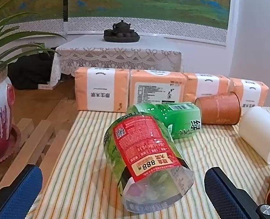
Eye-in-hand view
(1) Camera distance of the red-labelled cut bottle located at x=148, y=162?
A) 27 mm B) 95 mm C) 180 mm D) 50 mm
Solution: C
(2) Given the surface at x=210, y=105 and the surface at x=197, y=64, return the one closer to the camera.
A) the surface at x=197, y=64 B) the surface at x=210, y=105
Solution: B
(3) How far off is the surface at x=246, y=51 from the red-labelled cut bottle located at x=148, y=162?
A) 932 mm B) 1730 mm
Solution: B
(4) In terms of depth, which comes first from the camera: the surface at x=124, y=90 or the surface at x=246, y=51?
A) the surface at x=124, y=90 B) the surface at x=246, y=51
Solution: A
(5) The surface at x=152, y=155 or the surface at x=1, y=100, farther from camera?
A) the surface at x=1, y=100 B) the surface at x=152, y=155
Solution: A
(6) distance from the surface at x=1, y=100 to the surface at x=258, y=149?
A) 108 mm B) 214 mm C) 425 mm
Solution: C
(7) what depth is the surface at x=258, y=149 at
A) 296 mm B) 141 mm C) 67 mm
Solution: A
